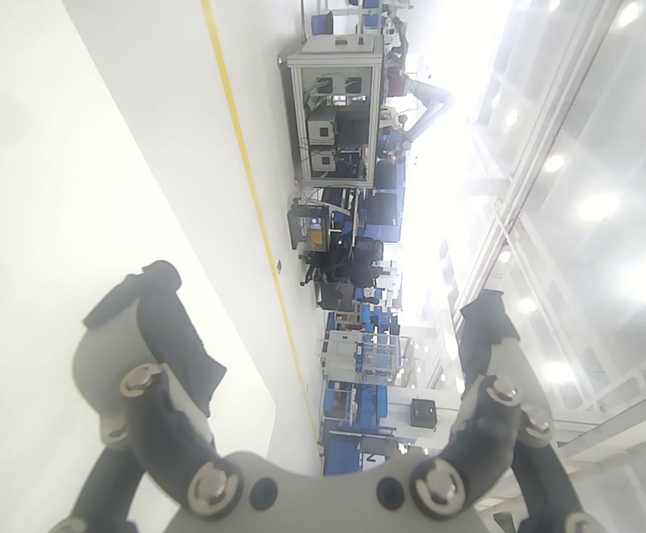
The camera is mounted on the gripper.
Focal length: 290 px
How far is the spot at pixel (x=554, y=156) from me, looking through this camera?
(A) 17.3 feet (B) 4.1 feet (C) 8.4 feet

A

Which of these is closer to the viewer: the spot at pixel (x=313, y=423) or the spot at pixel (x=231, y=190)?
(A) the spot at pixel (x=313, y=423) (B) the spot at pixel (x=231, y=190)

B

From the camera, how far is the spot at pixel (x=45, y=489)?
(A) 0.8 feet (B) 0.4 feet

A

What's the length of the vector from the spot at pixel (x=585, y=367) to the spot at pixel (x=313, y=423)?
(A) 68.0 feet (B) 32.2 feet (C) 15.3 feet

C

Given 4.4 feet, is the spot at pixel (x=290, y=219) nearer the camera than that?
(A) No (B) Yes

A

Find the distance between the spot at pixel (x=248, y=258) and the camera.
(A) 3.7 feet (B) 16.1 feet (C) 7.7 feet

C

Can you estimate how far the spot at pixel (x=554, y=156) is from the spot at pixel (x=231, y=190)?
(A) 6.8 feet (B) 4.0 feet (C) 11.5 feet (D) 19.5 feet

D

